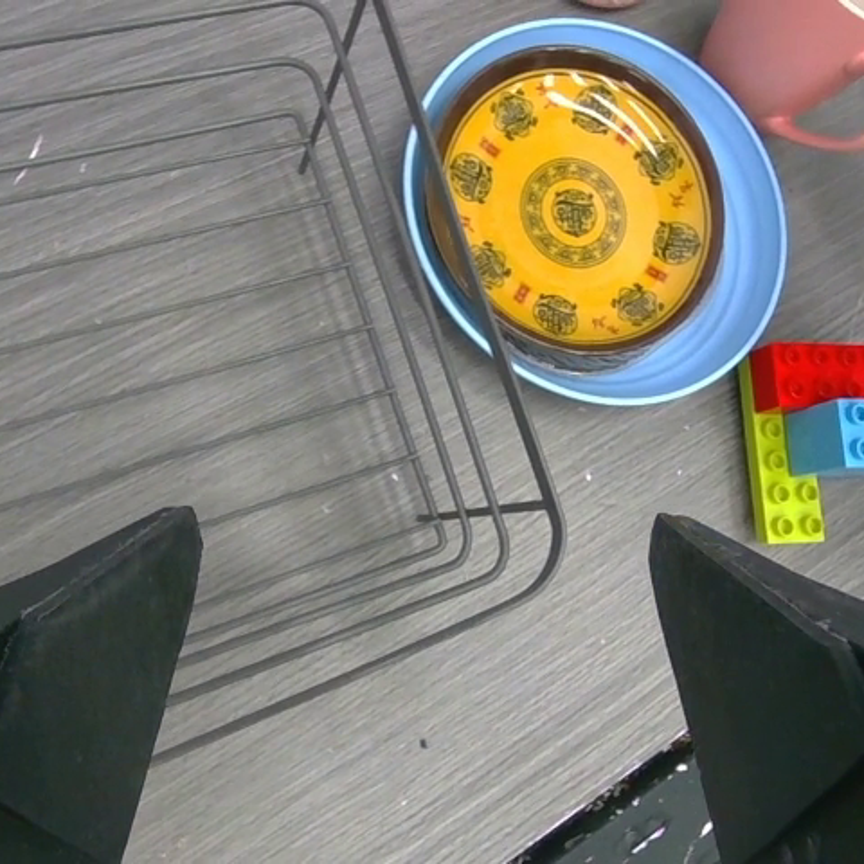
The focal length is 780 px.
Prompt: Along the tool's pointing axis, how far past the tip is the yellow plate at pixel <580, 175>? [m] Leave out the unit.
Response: 0.260

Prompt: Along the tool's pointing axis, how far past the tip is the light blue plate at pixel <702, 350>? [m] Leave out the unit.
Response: 0.195

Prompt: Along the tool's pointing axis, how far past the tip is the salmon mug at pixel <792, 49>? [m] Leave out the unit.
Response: 0.293

